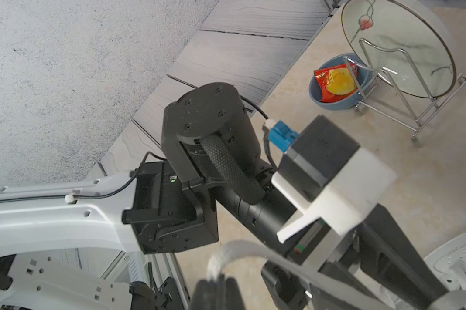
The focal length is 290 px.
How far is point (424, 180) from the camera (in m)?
0.405
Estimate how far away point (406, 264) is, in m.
0.186
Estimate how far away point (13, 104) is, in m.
0.593
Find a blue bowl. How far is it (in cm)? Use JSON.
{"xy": [363, 74], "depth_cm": 52.8}
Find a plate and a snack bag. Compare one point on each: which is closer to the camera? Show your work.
Plate: pixel (392, 20), depth ≈ 38.2 cm
Snack bag: pixel (334, 78), depth ≈ 56.2 cm
Compare the depths: 38.2 < 56.2
Answer: plate
